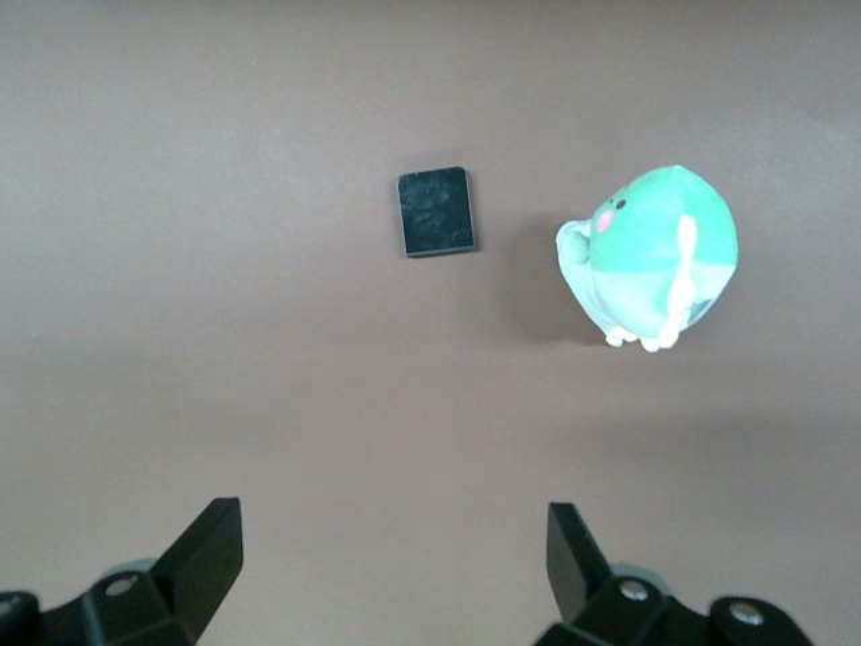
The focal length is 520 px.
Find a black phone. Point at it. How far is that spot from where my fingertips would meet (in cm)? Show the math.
Where the fingertips would meet: pixel (399, 514), depth ~ 16.4 cm
Black phone: pixel (435, 195), depth ~ 53.7 cm
Forward = object depth - fingertip depth = 53.7 - 16.4 = 37.3 cm
Right of the fingertips ~ 1.2 cm
Down from the fingertips ~ -19.3 cm
Straight-line distance = sqrt(forward**2 + right**2 + down**2) = sqrt(37.3**2 + 1.2**2 + (-19.3)**2) = 42.0 cm
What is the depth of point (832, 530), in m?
0.543
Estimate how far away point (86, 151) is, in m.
0.572
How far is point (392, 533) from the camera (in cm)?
59.9
